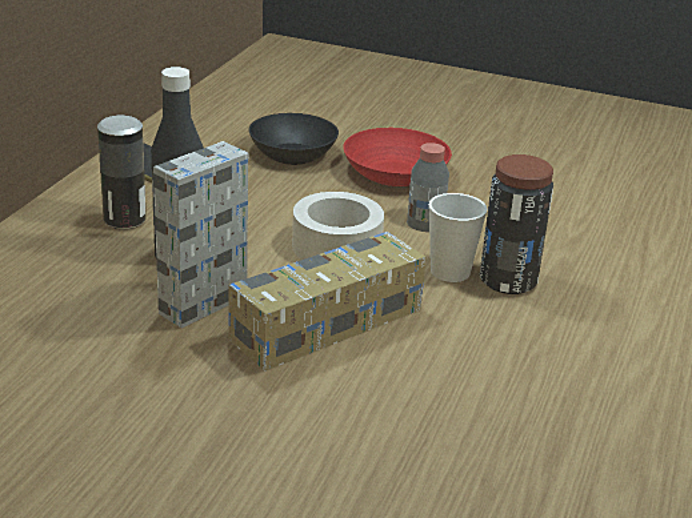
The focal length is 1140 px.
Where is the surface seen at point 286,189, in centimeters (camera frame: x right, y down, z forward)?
(-8.0, -9.3, 152.4)

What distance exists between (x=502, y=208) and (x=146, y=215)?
0.451m

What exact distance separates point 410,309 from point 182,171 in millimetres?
303

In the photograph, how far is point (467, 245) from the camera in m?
1.311

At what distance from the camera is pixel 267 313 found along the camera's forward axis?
113.2cm

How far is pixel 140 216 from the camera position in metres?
1.406

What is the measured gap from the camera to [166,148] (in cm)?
126.6

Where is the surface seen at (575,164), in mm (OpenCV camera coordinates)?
(331, -137, 1642)

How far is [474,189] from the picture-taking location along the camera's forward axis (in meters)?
1.554

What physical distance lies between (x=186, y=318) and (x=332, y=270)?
0.167 m

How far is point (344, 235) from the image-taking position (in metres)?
1.327

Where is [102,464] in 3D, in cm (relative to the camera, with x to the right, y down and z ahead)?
(-22.2, 18.6, 103.1)

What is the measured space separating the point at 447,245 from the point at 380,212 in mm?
110

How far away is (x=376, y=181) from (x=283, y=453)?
563 mm

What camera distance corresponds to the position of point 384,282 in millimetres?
1223

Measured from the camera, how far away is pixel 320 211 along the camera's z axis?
4.619 feet

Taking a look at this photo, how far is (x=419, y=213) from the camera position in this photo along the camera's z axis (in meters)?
1.432
